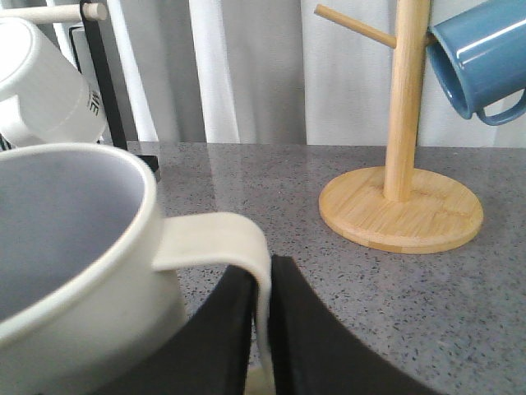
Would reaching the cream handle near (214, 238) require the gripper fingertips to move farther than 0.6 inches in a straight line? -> Yes.
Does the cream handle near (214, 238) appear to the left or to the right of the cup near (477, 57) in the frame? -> Left.
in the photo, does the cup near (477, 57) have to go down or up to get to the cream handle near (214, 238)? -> Down.
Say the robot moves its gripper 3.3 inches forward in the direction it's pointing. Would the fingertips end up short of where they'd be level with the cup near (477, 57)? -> Yes.
